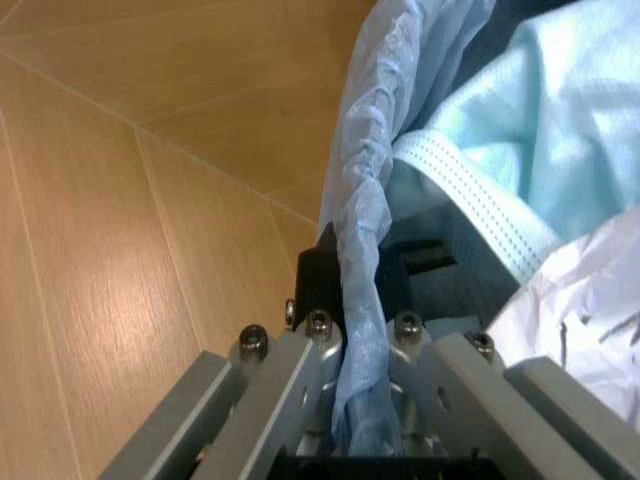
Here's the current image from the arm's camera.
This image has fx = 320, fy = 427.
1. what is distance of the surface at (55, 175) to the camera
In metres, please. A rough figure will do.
0.42 m
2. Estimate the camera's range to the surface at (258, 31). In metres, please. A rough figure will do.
0.58 m
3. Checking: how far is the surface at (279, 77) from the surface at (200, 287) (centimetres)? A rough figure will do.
30 cm
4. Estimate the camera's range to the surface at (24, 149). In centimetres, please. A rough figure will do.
41 cm
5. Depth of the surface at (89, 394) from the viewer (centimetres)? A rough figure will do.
37 cm
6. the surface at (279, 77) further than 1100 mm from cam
Nope
